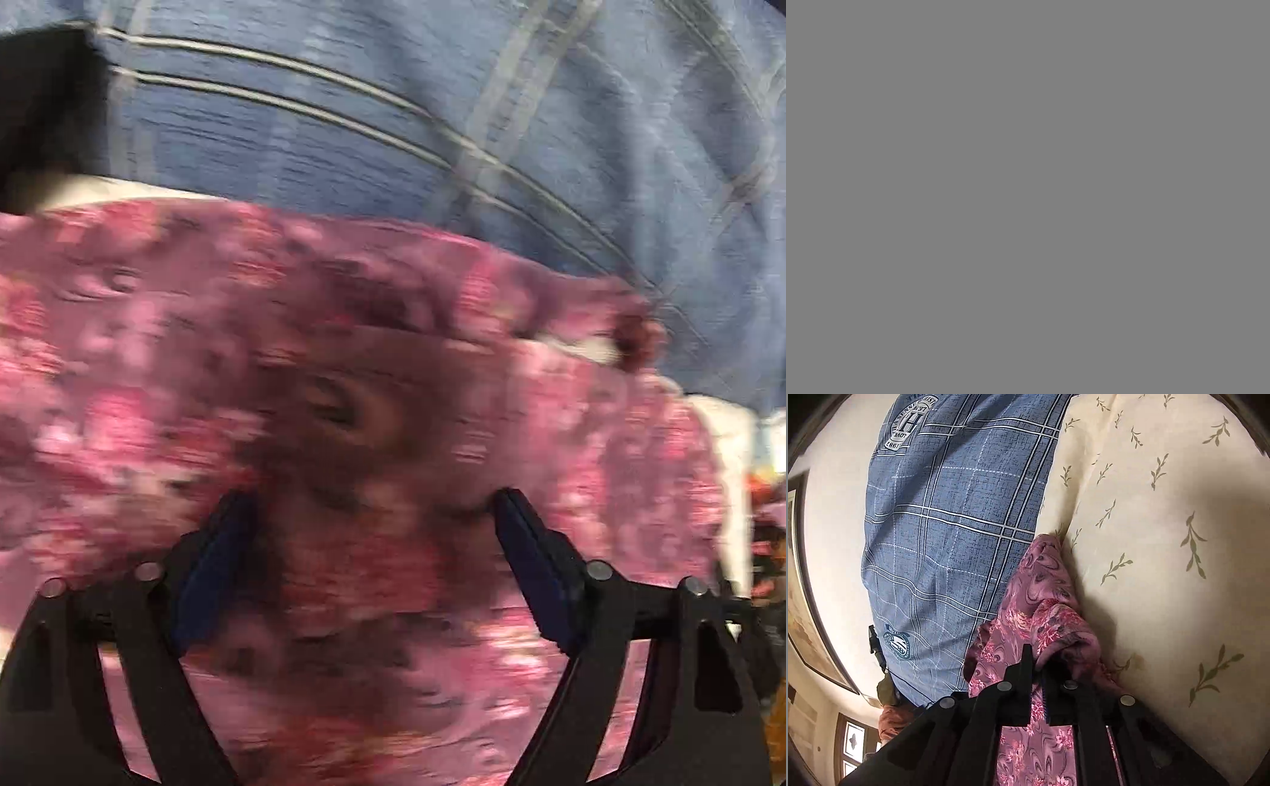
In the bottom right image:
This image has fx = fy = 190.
[INFO] depth at the pink cloth located at (1044,587) (m): 0.144
[INFO] nearest to cam (the surface at (1113,673)|the surface at (938,517)): surface at (1113,673)
[INFO] larger camera distance the surface at (970,578) or the surface at (935,631): surface at (935,631)
[INFO] foreground pick, the surface at (1075,547) vs the blue checked pillow located at (950,539): surface at (1075,547)
[INFO] the surface at (923,505) distance from lens (m): 0.230
[INFO] measured depth of the surface at (1109,619) (m): 0.099
[INFO] line length the surface at (935,631) to the blue checked pillow located at (950,539) (m): 0.207
